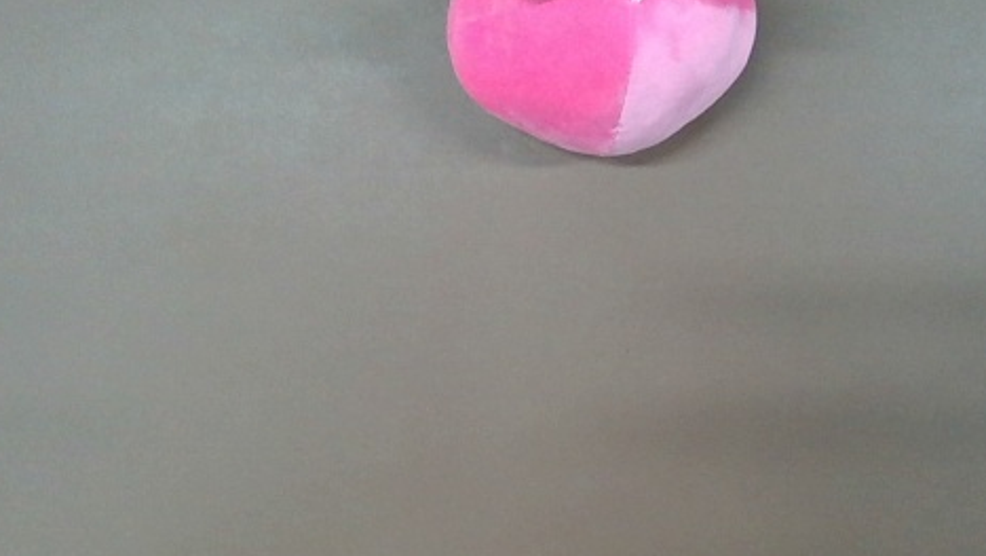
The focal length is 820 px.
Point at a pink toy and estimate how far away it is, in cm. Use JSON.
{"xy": [602, 15], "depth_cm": 42.8}
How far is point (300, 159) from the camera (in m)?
0.585
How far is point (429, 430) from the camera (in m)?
0.629
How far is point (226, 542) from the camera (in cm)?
65.9
